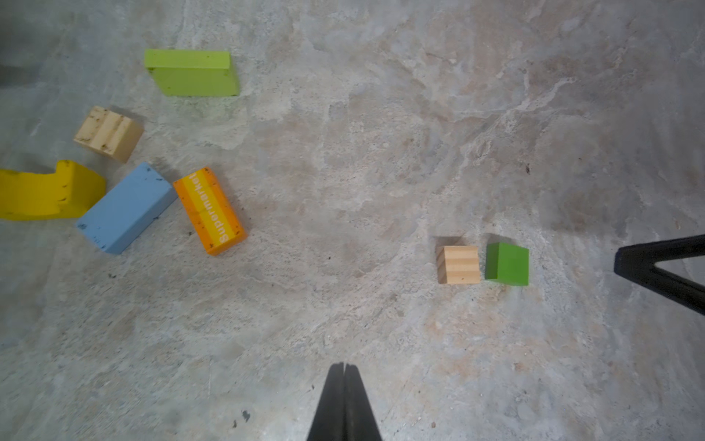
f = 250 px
**Before I do anything, I need to know how wide the orange block at (208,210) is. In inches, please.**
1.1 inches

**The orange block at (208,210) — real length? In inches, please.**
2.4 inches

**Checking: how far is the light green block at (193,72) from the blue block at (126,208)? In inches, please.**
4.3 inches

